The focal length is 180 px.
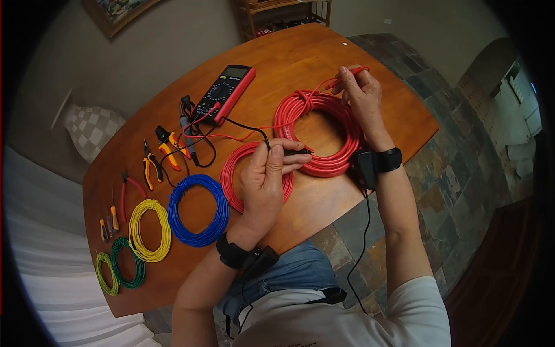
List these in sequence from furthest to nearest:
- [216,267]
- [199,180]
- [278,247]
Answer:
[199,180]
[278,247]
[216,267]

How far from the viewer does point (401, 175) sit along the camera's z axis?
25.1 cm

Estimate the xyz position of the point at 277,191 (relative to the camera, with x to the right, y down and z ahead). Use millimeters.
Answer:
(0, 15, 213)

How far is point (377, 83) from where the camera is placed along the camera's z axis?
224 millimetres

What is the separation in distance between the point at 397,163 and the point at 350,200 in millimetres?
110

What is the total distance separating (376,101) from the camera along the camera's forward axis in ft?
0.769

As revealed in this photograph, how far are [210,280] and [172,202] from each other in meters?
0.186

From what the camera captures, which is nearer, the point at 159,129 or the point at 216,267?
the point at 216,267

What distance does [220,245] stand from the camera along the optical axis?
0.232 m

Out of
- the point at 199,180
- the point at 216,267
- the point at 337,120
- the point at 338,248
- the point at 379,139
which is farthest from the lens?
the point at 338,248

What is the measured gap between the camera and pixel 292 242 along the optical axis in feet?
0.960

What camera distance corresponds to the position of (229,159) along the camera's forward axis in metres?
0.322

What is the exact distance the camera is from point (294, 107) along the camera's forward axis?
1.064 feet

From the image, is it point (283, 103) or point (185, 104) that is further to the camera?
point (185, 104)

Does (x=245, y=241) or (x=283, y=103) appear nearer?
(x=245, y=241)

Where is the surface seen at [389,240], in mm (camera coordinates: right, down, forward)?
(220, 118, 281)

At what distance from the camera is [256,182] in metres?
0.213

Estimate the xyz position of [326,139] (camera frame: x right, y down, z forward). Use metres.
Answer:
(0.099, -0.080, 0.340)

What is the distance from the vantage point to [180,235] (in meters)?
0.300

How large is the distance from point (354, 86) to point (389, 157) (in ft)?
0.421

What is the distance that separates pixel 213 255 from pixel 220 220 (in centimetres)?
7.7

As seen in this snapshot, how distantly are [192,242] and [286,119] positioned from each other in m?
0.288

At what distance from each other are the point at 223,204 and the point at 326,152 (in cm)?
21.6
